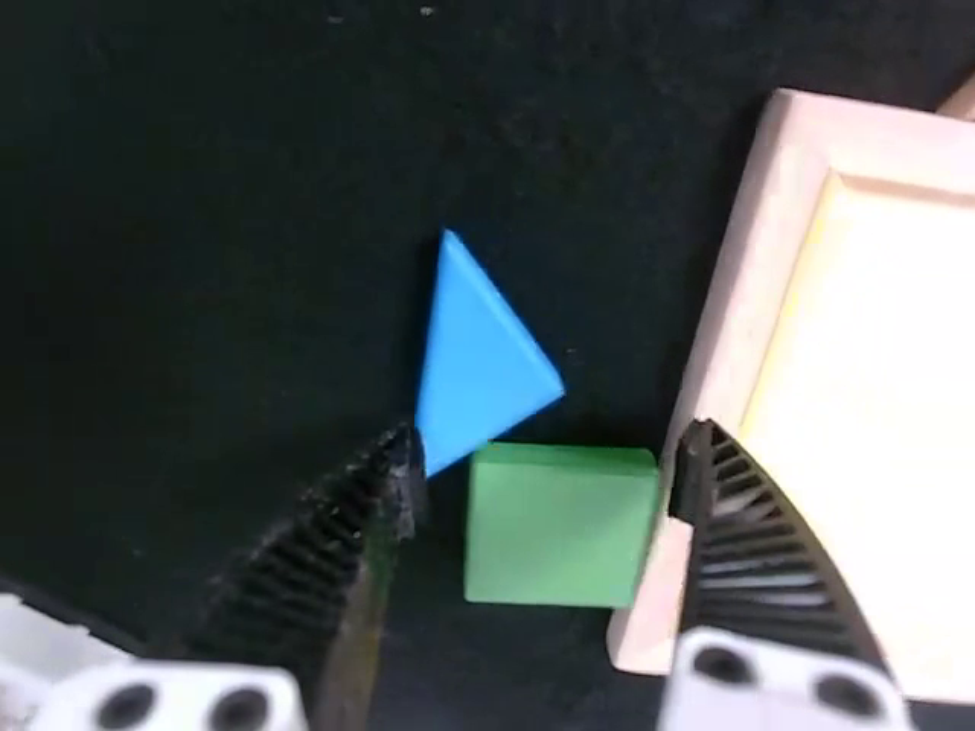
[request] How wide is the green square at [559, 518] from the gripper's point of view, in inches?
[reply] 1.4
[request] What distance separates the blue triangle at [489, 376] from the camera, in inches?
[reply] 4.9
